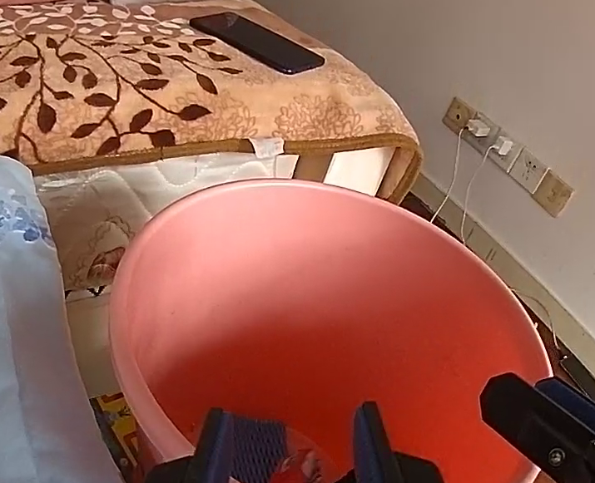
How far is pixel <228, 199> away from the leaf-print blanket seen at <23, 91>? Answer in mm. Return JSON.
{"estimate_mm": 219}
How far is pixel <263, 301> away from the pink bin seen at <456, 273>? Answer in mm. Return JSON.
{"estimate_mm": 127}
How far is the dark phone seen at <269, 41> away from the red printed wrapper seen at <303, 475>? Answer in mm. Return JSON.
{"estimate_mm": 448}
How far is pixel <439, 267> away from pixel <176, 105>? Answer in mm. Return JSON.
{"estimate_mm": 258}
